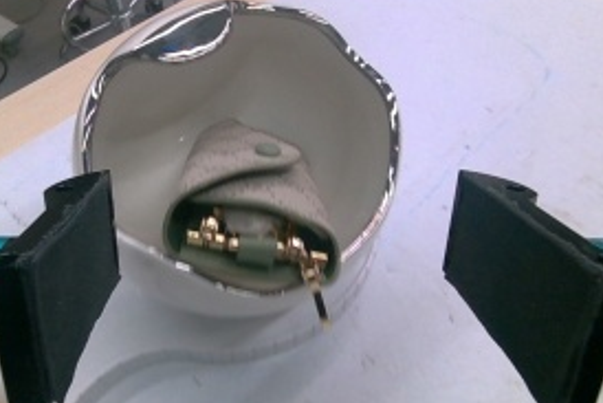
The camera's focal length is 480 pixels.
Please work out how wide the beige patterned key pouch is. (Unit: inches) 2.2
